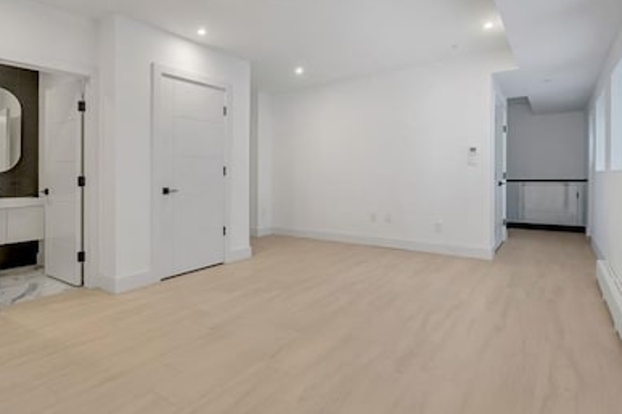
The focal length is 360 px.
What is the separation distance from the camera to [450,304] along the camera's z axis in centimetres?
325

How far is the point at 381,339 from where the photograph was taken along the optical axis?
2522 millimetres

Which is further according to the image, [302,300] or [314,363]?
[302,300]

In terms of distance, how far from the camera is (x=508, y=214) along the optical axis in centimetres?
795

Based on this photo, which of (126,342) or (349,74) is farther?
(349,74)

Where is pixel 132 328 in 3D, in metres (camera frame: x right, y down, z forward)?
(-1.29, 0.85, 2.53)

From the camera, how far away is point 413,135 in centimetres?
536

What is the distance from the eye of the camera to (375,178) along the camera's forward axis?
18.7ft

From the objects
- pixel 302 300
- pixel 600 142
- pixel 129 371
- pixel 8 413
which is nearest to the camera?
pixel 8 413

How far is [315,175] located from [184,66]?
3.03m

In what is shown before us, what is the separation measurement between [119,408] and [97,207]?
2257mm

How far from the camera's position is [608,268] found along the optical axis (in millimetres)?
3725

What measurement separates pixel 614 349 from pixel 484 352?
2.66 ft

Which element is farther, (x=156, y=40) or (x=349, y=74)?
(x=349, y=74)

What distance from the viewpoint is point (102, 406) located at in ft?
5.51

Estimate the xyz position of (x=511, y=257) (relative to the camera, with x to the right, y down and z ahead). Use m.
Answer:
(2.56, 0.62, 5.12)

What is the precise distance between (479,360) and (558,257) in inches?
143

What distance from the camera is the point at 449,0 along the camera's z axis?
3.18 meters

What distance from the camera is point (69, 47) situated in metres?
3.04

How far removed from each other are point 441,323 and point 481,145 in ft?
9.45

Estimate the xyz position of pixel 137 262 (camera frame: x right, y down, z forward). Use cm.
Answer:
(-173, 53, 344)

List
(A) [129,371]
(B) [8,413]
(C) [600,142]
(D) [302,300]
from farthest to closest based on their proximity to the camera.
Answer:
(C) [600,142]
(D) [302,300]
(A) [129,371]
(B) [8,413]

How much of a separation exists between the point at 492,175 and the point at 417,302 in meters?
2.46
